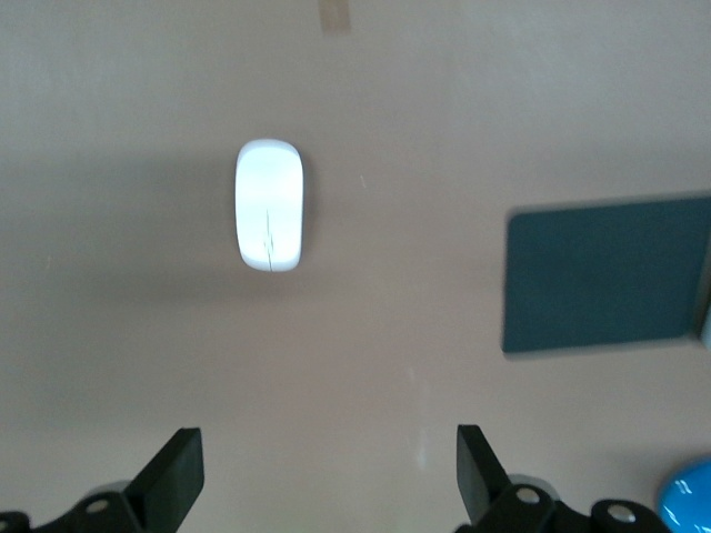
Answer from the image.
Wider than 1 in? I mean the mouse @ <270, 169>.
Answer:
Yes
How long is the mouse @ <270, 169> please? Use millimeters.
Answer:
Around 121 mm
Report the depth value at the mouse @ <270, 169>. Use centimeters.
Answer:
Around 37.1 cm
